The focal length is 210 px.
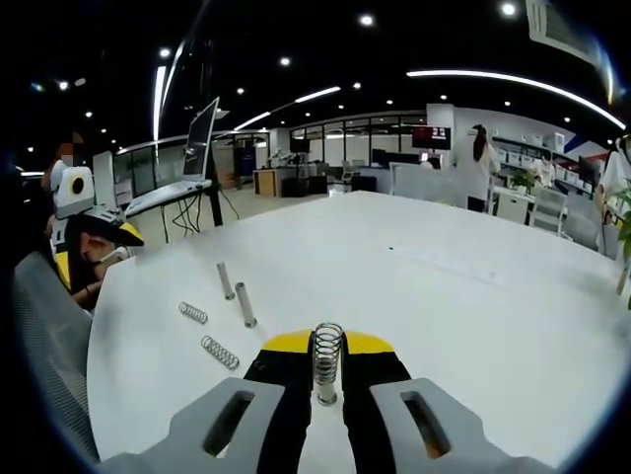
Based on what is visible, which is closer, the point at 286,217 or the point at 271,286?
the point at 271,286

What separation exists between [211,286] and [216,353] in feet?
0.48

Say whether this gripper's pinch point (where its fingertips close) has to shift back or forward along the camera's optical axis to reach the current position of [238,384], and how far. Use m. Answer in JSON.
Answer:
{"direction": "back", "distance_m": 0.070}

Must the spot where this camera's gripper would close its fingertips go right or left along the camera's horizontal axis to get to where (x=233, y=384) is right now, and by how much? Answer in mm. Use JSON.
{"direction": "left", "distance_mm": 36}

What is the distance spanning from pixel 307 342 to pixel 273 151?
6.35 meters

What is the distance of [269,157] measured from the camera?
5.54m

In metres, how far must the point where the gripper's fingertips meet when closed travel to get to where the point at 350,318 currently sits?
0.12

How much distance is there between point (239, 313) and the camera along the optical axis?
0.25 metres

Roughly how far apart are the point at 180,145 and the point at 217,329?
6549 millimetres

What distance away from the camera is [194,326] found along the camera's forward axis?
0.713 ft

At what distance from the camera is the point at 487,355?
153 mm

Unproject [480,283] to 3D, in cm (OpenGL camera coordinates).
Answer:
(26.6, -7.2, -27.8)

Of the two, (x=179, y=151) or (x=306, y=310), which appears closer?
(x=306, y=310)

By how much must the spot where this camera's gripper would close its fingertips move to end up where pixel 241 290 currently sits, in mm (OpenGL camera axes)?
(-93, 9, -81)

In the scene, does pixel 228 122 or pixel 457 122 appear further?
pixel 228 122

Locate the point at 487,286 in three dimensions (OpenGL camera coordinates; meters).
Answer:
(0.275, -0.076, -0.268)

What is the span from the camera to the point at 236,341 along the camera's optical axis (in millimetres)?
204

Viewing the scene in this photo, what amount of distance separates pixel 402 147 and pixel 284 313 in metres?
6.18

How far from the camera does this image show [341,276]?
0.33 m

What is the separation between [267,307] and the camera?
263 mm

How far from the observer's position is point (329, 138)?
5736 mm

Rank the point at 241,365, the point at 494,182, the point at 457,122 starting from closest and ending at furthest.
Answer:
the point at 241,365, the point at 494,182, the point at 457,122

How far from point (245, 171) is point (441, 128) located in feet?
16.90

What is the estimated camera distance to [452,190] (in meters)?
1.01

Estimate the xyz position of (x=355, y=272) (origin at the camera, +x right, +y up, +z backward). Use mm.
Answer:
(52, -51, -344)

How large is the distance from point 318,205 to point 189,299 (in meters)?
0.62

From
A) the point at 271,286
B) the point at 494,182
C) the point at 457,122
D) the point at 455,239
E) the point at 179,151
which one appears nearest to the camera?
the point at 271,286
